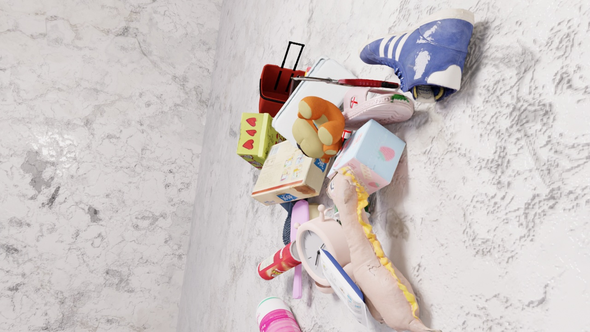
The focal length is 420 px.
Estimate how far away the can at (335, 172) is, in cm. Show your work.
Opposite edges: (337, 155), (369, 217)
Physical size parallel to the image plane ≈ 13.4 cm
Size in pixels = √((369 - 337)² + (217 - 155)²) = 70 px
Depth = focal length · physical size / size in pixels = 420 · 13.4 / 70 = 80.4 cm
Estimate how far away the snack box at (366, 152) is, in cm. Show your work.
Opposite edges: (397, 136), (368, 193)
Physical size parallel to the image plane ≈ 11.2 cm
Size in pixels = √((397 - 368)² + (193 - 136)²) = 64 px
Depth = focal length · physical size / size in pixels = 420 · 11.2 / 64 = 73.5 cm
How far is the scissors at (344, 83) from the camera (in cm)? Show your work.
Opposite edges: (291, 79), (399, 85)
Physical size parallel to the image plane ≈ 20.3 cm
Size in pixels = √((399 - 291)² + (85 - 79)²) = 108 px
Depth = focal length · physical size / size in pixels = 420 · 20.3 / 108 = 78.9 cm
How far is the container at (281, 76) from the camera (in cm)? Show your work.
Opposite edges: (304, 44), (259, 111)
Physical size parallel to the image plane ≈ 21.8 cm
Size in pixels = √((304 - 259)² + (111 - 44)²) = 81 px
Depth = focal length · physical size / size in pixels = 420 · 21.8 / 81 = 113.0 cm
